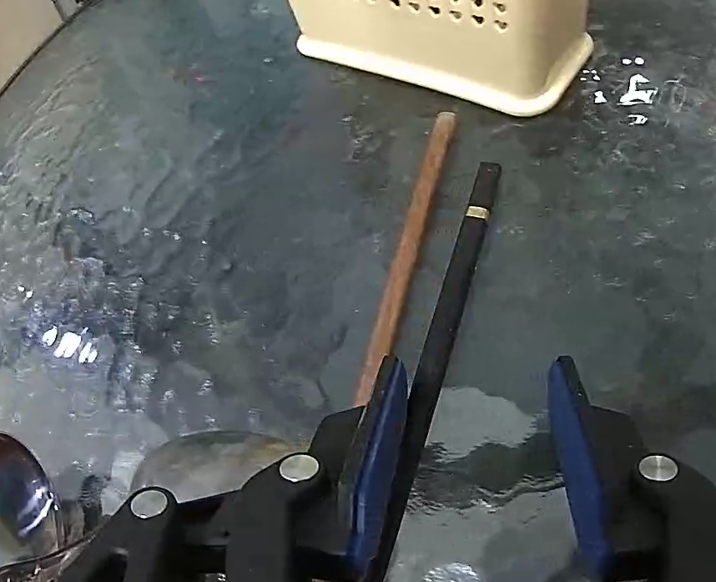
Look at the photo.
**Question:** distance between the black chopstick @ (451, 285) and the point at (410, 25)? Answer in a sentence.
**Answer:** The distance of the black chopstick @ (451, 285) from the point at (410, 25) is about 4.0 inches.

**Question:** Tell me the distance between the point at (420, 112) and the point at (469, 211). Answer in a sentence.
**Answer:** The Euclidean distance from the point at (420, 112) to the point at (469, 211) measures 2.2 inches.

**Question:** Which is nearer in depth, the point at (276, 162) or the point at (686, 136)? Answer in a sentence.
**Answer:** In the comparison between the point at (276, 162) and the point at (686, 136), the closer to the camera is the point at (686, 136).

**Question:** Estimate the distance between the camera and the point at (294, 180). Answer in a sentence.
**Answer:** The point at (294, 180) has a depth from the camera of 7.6 inches.

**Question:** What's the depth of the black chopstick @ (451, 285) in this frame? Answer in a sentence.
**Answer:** In camera coordinates, the black chopstick @ (451, 285) has a depth of 6.1 inches.

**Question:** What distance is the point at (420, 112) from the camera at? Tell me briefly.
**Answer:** The depth of the point at (420, 112) is 7.6 inches.

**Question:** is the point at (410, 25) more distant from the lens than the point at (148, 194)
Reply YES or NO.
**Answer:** NO.

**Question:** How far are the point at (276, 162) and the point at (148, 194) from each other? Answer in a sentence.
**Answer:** Measured point to point, the point at (276, 162) and the point at (148, 194) are 2.6 inches apart.

